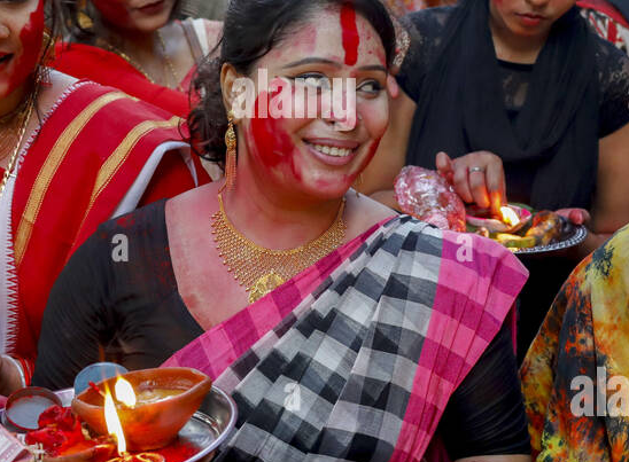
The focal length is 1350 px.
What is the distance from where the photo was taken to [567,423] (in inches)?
98.1

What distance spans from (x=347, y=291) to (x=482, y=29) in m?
1.42

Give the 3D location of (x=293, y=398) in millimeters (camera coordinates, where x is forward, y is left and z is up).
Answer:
(2331, 37, -287)

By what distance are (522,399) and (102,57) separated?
165 cm

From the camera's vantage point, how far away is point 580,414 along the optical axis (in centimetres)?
247

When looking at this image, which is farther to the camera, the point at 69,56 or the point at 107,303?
the point at 69,56

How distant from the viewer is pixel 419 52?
3600 millimetres

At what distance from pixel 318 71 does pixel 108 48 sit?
5.01 ft

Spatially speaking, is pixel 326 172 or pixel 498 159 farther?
pixel 498 159

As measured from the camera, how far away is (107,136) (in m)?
2.79

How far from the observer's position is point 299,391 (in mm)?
2336

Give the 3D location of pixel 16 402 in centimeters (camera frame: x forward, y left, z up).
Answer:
(222, 49, -28)

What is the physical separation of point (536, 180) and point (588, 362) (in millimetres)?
1077

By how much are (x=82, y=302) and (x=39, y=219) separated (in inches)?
15.5

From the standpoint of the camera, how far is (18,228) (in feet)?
8.99

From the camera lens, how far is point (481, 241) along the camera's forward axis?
95.9 inches

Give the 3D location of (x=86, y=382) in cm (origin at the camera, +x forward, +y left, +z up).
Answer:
(220, 37, -25)

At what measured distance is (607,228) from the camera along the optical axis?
3508mm

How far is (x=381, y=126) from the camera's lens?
242 centimetres

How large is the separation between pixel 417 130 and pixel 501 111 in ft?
0.75

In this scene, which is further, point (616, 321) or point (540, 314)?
point (540, 314)
